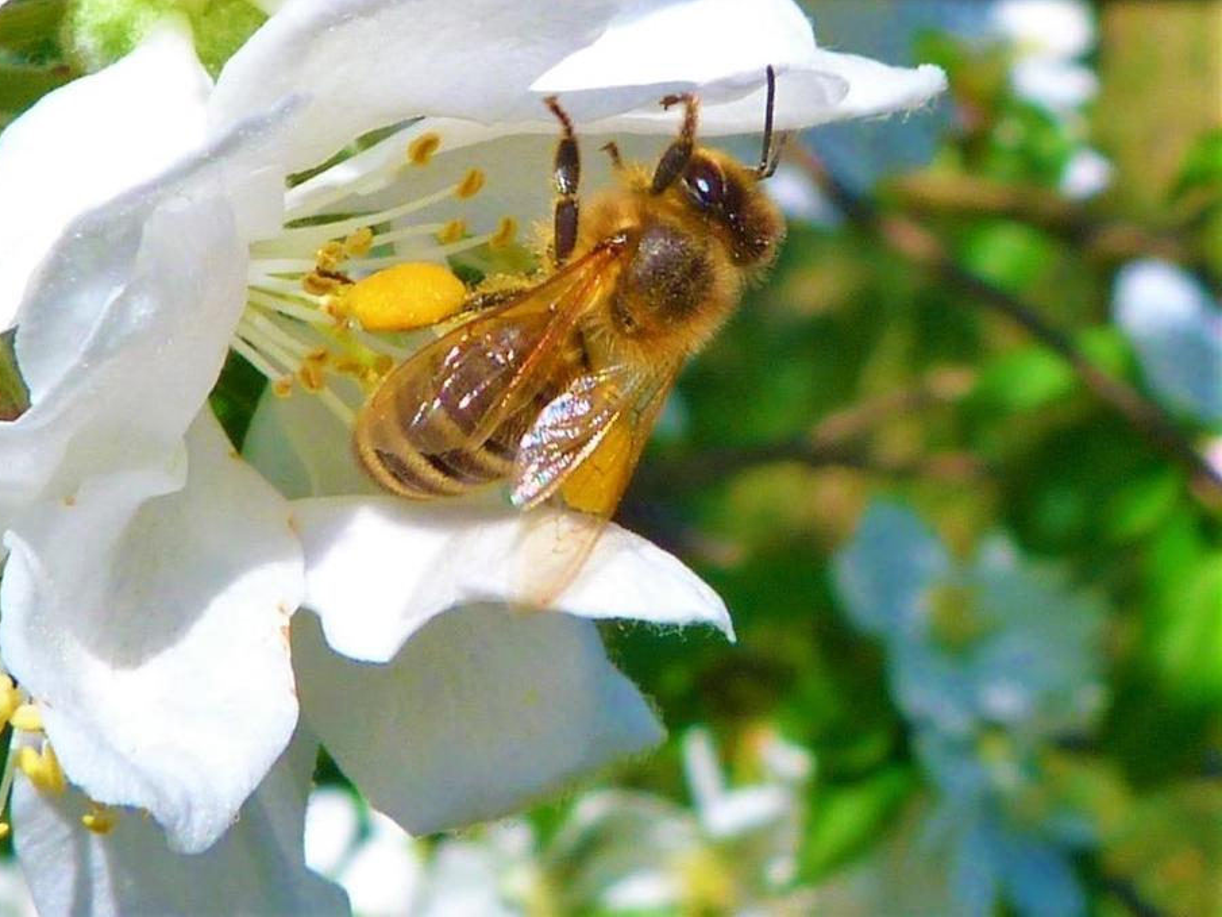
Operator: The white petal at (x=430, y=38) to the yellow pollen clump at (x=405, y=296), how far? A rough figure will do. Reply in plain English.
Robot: That's roughly 1 centimeter.
